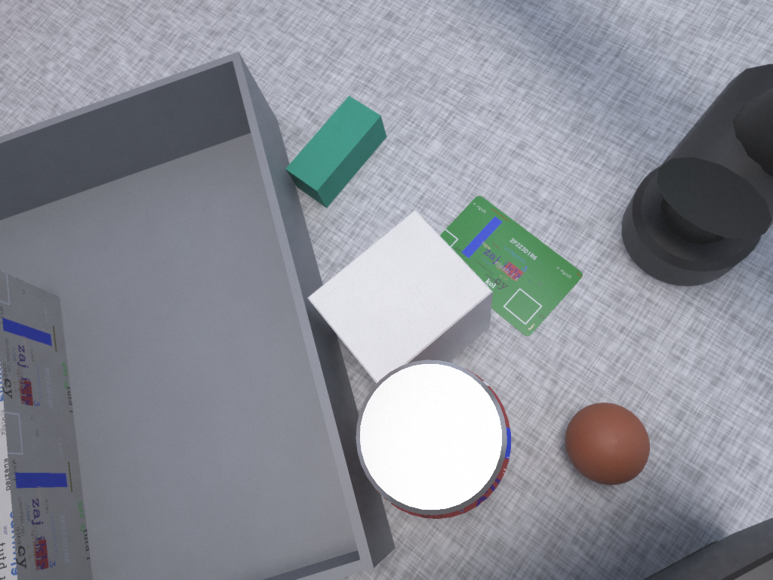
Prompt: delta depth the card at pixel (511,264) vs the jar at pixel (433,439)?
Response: Around 6 in, I think.

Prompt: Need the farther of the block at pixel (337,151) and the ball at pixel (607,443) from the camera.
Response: The block, I'd say.

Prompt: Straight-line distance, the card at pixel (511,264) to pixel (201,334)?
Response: Roughly 8 in.

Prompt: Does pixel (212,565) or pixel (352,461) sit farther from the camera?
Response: Pixel (212,565) lies farther out.

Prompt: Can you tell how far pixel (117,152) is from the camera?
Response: Estimated at 16 in.

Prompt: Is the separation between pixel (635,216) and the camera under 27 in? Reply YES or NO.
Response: YES

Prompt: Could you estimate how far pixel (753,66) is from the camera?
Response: I'd estimate 15 in.

